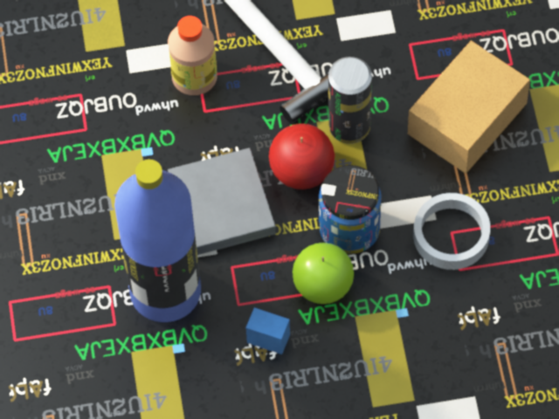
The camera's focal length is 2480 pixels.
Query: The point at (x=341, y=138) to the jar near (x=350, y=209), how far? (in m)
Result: Approximately 0.17m.
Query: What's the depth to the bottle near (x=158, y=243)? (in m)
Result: Around 2.85m.
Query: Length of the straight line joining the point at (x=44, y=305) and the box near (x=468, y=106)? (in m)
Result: ~0.58m
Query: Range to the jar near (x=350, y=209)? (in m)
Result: 2.99m.
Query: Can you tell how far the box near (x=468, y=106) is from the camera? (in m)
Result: Estimated at 3.10m.
